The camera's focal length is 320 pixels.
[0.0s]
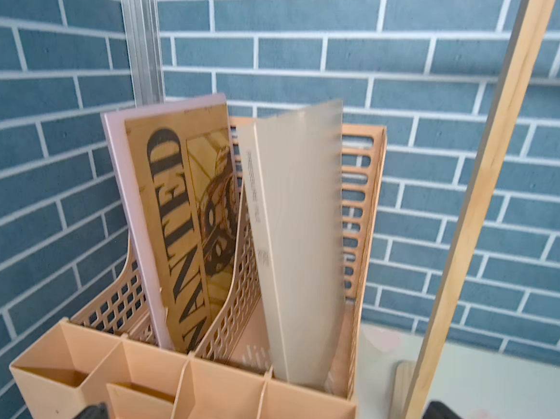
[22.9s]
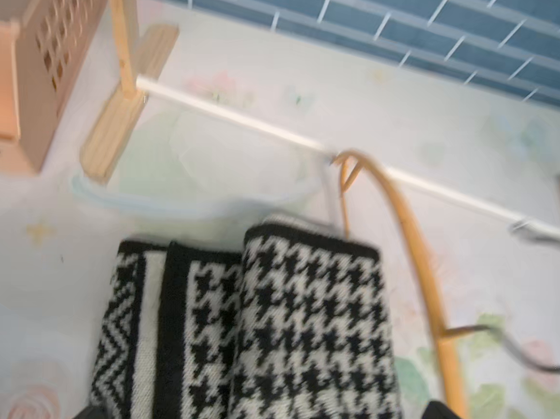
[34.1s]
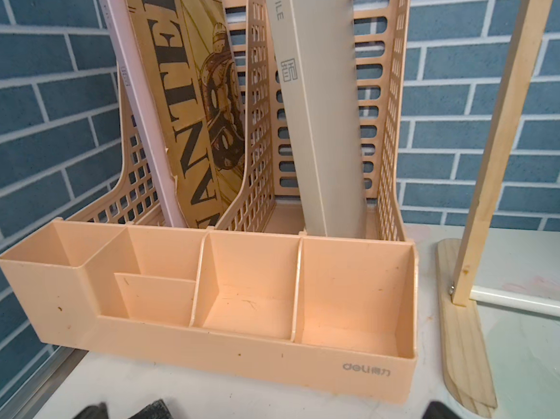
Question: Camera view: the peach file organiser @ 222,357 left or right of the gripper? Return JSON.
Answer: {"estimate": "left"}

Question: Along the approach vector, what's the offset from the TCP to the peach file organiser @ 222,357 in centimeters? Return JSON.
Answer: {"estimate_cm": 11.7}

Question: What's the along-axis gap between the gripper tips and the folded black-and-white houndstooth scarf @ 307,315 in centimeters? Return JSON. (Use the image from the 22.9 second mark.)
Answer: {"estimate_cm": 13.4}

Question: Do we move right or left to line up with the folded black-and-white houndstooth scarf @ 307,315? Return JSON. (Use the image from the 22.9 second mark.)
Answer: {"estimate": "right"}

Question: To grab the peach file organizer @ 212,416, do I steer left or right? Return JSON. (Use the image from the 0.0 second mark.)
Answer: {"estimate": "left"}

